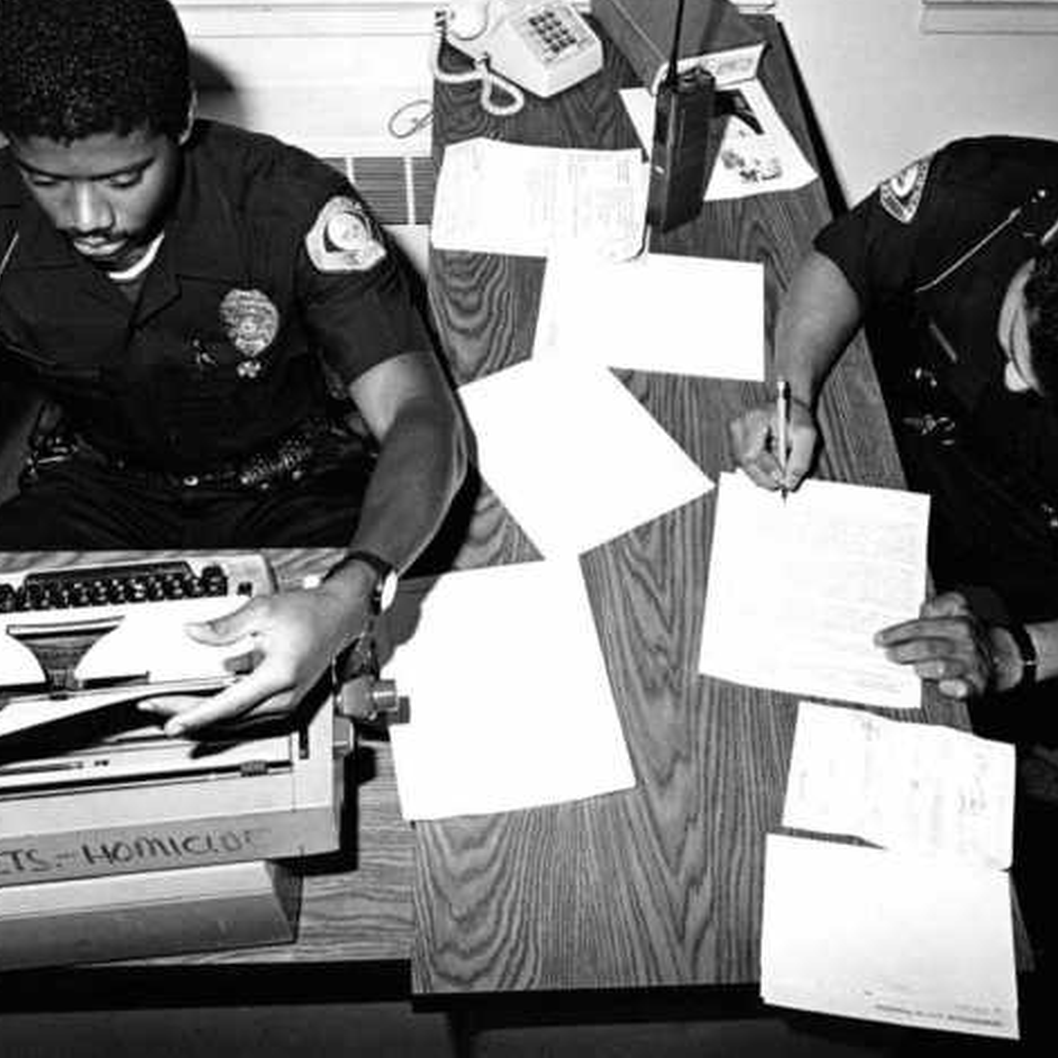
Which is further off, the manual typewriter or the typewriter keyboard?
the typewriter keyboard
